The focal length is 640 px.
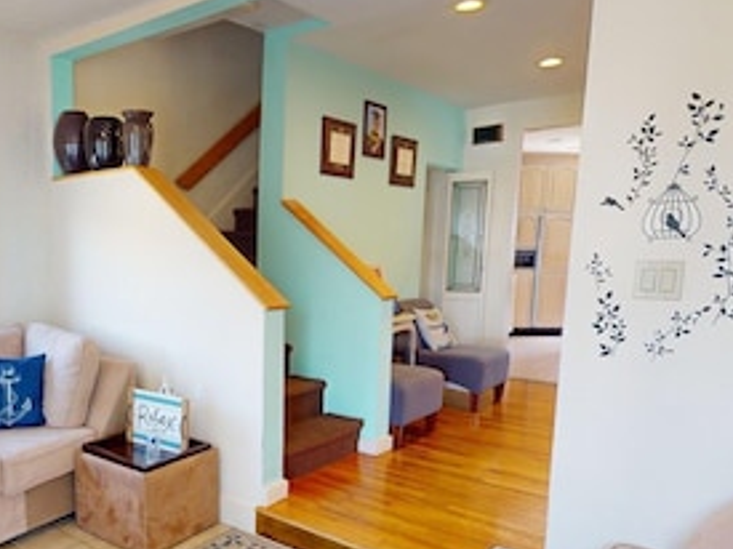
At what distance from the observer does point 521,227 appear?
30.7 ft

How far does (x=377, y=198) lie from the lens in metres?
5.03

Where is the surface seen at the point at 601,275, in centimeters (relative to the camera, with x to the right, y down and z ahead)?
(64, 2, 215)

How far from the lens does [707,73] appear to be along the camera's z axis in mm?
2027

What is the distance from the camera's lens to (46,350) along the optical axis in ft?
9.31

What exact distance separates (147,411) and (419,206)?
3.45 m

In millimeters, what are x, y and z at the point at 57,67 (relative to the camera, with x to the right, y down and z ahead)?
(-1718, -1162, 3313)

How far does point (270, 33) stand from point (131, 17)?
3.44ft

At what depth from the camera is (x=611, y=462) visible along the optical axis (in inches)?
84.9

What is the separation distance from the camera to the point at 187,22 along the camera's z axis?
9.73 feet

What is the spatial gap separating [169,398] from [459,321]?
4.13 metres

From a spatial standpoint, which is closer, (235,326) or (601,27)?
(601,27)

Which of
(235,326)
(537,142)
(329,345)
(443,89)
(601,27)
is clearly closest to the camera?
(601,27)

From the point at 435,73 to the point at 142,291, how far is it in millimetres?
2837

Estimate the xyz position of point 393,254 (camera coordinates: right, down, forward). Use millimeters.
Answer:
(131, -142, 5292)

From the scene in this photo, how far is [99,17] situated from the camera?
3062 millimetres

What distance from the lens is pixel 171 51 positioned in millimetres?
4273

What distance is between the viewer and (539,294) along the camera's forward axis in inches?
375

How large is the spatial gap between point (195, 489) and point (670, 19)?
7.52 feet

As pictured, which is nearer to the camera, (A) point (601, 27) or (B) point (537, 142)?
(A) point (601, 27)

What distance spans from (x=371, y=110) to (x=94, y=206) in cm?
227

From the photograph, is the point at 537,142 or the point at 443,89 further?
the point at 537,142

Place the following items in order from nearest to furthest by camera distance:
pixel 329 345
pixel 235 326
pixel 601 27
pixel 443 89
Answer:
pixel 601 27 < pixel 235 326 < pixel 329 345 < pixel 443 89
